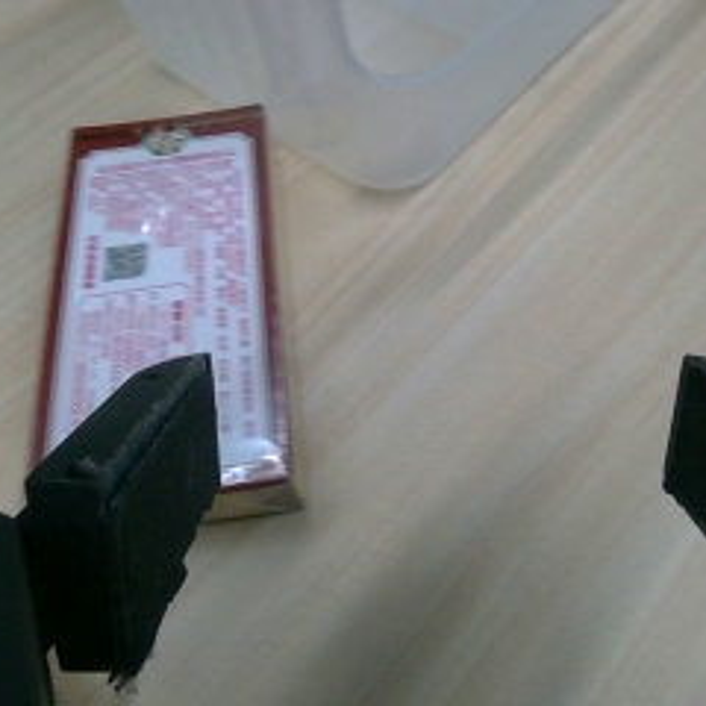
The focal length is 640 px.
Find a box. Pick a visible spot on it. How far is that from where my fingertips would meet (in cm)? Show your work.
Where the fingertips would meet: pixel (442, 396), depth: about 11.4 cm
Box: pixel (166, 301), depth: about 16.4 cm
Ahead = object depth - fingertip depth = 16.4 - 11.4 = 5.0 cm
Right of the fingertips: about -6.7 cm
Down from the fingertips: about -2.1 cm
Straight-line distance = sqrt(ahead^2 + right^2 + down^2) = sqrt(5.0^2 + (-6.7)^2 + (-2.1)^2) = 8.6 cm
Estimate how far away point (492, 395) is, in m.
0.174
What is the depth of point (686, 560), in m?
0.153
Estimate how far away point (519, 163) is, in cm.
21.3
